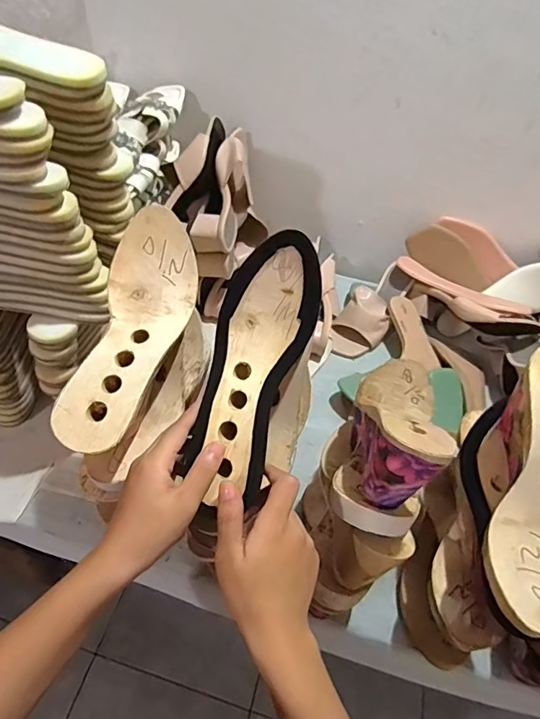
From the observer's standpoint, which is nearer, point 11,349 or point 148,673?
point 11,349

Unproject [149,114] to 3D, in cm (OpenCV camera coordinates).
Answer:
(-18.8, -37.9, 76.2)

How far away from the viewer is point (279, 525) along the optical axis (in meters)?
0.34

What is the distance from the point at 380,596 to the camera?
592mm

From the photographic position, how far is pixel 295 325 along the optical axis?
41.9cm

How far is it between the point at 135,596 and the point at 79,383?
1.00 metres

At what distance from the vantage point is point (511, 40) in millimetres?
707

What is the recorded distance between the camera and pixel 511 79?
0.74 m

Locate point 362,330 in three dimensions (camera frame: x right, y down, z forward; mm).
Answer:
(161, -48, 861)

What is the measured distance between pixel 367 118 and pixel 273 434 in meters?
0.61

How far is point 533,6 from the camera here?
2.228 ft

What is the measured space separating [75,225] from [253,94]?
51.3 cm

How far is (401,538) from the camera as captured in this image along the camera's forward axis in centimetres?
43.2

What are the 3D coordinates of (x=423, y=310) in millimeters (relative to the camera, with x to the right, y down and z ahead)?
(280, -88, 900)

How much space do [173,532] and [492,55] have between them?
777 mm

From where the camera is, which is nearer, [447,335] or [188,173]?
[188,173]

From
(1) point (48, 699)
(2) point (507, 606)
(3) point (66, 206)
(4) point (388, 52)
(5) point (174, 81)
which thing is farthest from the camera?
(1) point (48, 699)

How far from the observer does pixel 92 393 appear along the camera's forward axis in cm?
36.7

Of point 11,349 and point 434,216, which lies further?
point 434,216

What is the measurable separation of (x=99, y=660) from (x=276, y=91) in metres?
1.26

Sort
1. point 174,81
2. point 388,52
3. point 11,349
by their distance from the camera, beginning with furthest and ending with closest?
point 174,81 > point 388,52 > point 11,349

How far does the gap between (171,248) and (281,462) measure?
22.8 centimetres

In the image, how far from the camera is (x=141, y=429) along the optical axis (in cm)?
44.5
